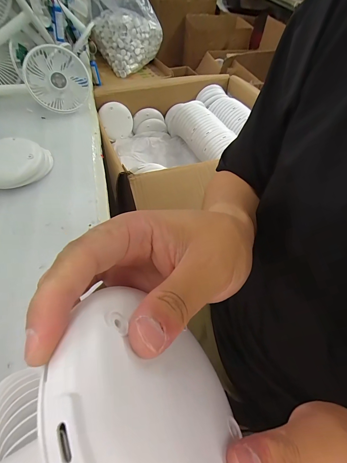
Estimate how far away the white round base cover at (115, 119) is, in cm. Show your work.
Endpoints: (108, 102), (126, 138)
Physical size ≈ 12.1 cm
Size in pixels = √((126 - 108)² + (138 - 102)²) = 40 px
Focal length ≈ 240 px
Distance from the camera = focal length × physical size / size in pixels = 240 × 12.1 / 40 = 72.6 cm
